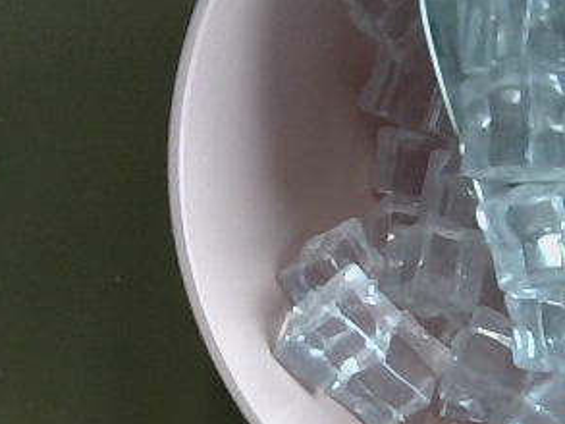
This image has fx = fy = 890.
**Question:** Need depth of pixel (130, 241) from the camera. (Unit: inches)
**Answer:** 12.1 inches

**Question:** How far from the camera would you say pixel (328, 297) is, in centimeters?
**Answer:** 22.7 centimeters

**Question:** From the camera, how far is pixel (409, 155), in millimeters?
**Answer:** 266 millimeters

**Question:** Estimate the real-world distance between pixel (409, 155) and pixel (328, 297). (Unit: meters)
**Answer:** 0.061 meters

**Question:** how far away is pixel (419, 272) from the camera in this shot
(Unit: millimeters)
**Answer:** 237 millimeters

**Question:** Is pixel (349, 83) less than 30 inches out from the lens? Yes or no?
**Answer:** Yes

